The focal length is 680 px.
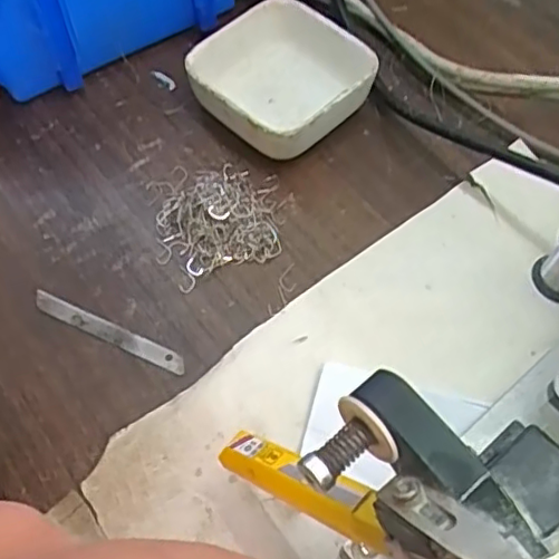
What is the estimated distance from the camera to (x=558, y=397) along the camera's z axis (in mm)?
244

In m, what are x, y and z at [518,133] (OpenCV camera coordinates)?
(0.132, -0.080, 0.379)

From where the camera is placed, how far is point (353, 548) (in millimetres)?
242

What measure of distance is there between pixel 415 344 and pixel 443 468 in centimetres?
15.8

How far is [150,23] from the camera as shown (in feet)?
1.31

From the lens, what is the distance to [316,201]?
0.36 metres

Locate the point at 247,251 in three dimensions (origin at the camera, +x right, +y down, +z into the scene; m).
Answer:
(-0.016, -0.014, 0.341)

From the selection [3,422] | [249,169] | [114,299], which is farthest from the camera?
[249,169]

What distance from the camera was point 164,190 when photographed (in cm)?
36.1

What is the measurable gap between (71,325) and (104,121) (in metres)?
0.13

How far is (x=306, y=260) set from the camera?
1.117 ft

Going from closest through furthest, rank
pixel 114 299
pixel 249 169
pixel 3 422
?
pixel 3 422 < pixel 114 299 < pixel 249 169

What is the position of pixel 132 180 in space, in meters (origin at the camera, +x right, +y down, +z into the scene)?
(-0.079, -0.053, 0.367)

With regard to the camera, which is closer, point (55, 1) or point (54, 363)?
point (54, 363)

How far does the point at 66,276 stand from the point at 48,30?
135 millimetres

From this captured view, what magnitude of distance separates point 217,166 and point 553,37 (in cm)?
23.2

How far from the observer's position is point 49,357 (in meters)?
0.31

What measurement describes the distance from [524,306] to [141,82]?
0.25m

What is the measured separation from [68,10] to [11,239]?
0.12 meters

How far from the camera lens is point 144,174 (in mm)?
370

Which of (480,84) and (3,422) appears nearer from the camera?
(3,422)

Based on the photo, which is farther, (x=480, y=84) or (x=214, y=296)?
(x=480, y=84)

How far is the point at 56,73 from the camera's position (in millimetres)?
384
